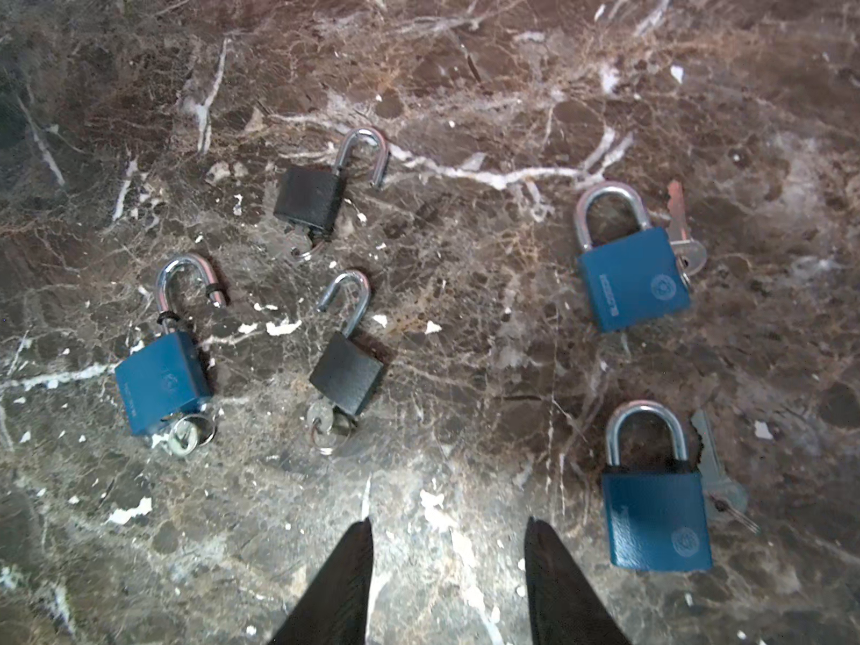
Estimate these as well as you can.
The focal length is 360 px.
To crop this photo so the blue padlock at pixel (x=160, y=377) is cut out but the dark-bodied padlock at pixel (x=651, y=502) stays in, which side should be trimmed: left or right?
Left

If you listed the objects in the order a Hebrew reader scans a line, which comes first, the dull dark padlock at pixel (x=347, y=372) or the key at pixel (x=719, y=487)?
The key

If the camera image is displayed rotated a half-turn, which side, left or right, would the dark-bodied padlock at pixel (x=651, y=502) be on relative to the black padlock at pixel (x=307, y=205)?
Left

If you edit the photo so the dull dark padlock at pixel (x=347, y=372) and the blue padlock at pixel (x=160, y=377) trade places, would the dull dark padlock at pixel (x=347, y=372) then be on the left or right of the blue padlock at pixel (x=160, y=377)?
Left

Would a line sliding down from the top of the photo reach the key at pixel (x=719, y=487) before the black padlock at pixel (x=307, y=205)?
No

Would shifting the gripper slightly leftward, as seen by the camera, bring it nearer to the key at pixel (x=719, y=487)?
No

